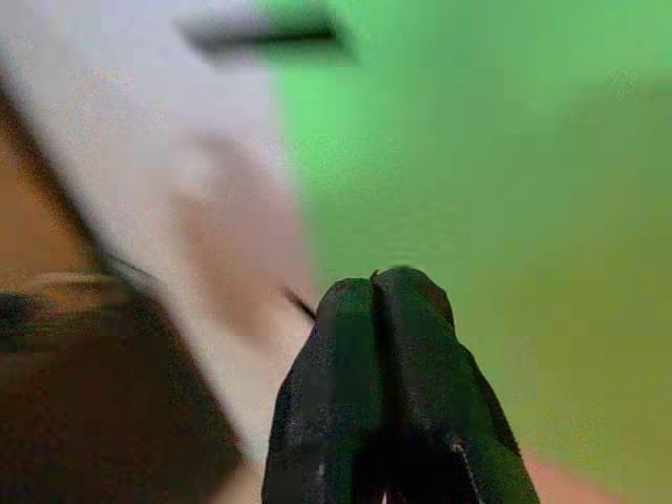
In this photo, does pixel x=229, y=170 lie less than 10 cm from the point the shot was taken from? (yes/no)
no
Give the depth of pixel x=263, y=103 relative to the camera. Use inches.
about 9.7 in
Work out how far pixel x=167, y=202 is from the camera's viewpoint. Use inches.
about 16.3 in
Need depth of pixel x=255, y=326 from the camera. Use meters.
about 0.442 m
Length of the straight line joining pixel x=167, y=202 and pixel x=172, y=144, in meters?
about 0.085 m
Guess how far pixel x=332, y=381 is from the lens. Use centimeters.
about 6.2 cm
